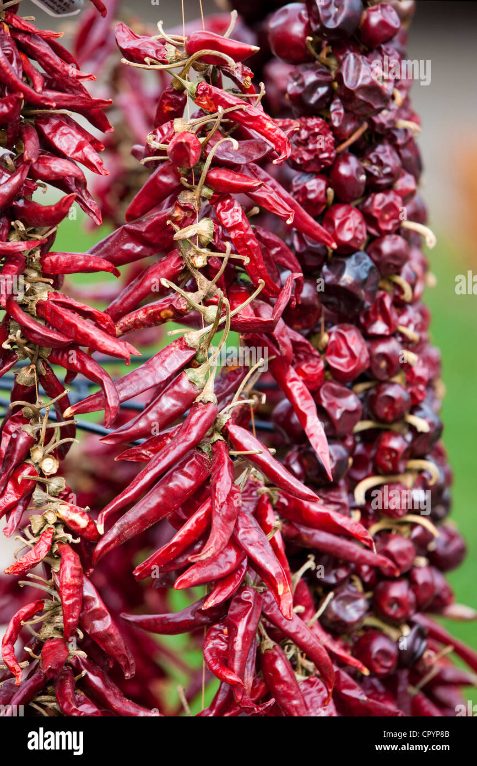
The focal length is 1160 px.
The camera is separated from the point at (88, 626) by 71.8 centimetres.
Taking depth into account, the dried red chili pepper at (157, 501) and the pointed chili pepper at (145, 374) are 7.7 centimetres apart.
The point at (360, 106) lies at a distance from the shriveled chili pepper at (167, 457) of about 29.2 centimetres.
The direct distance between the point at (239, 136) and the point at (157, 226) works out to 7.9 centimetres.
